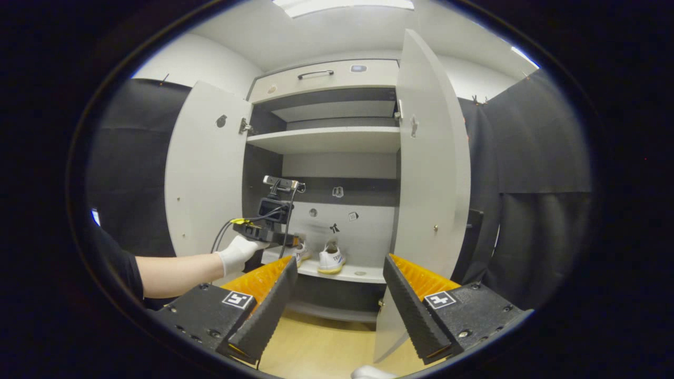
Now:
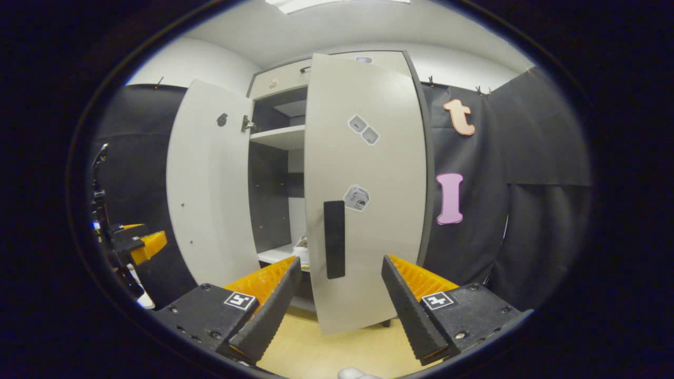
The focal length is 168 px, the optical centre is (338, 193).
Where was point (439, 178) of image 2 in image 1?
hidden
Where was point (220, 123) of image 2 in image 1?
[219, 124]
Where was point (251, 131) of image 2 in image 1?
[248, 134]
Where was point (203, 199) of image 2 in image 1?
[198, 196]
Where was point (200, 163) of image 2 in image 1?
[198, 162]
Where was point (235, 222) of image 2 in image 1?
[227, 221]
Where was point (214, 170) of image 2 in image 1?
[210, 170]
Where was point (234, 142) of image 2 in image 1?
[232, 143]
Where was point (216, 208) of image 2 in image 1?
[210, 206]
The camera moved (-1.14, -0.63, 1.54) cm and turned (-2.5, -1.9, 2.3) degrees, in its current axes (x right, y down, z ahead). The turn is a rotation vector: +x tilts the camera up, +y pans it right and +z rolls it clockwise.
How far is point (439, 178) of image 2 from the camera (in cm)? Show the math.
Same point in image 1: hidden, so can't triangulate
Depth by eye ≈ 81.2 cm
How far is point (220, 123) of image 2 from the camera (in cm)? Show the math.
Same point in image 1: (219, 124)
Lens distortion: too large to triangulate
Depth by eye ≈ 32.3 cm
